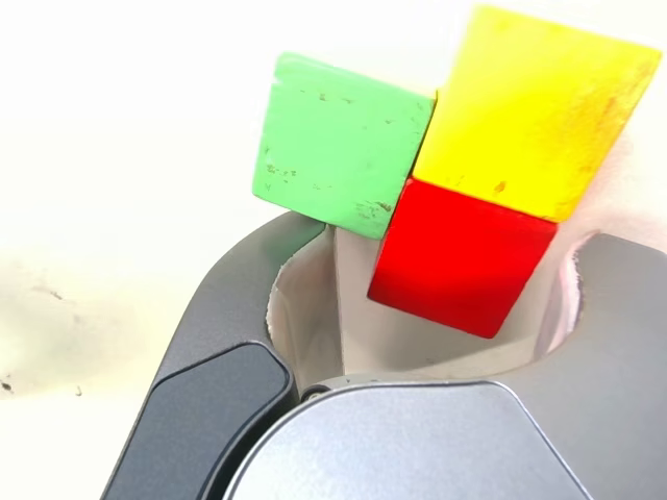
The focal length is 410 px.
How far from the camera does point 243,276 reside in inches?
3.56

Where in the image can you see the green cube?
[339, 141]

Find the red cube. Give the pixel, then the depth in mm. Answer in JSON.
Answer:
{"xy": [459, 255], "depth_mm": 103}

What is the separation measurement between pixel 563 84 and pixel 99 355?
253 millimetres

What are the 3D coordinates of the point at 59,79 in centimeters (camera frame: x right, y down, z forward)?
(-10.6, -6.7, 15.8)

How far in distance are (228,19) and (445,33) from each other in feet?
0.231

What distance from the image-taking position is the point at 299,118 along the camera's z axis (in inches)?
3.84

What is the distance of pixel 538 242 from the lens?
3.87 inches

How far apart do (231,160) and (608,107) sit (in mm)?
121

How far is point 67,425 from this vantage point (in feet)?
0.905

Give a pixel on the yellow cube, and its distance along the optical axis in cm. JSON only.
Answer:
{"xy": [537, 109], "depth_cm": 8.6}

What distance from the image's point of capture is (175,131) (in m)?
0.157

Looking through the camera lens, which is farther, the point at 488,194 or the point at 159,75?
the point at 159,75

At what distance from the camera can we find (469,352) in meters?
0.171

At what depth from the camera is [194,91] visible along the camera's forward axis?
0.485ft

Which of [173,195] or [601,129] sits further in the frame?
[173,195]

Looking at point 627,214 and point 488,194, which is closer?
point 488,194

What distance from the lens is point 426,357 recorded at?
7.01 inches

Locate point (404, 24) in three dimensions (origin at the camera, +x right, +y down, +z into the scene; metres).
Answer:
(0.023, -0.069, 0.124)

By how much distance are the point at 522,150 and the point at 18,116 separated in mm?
195
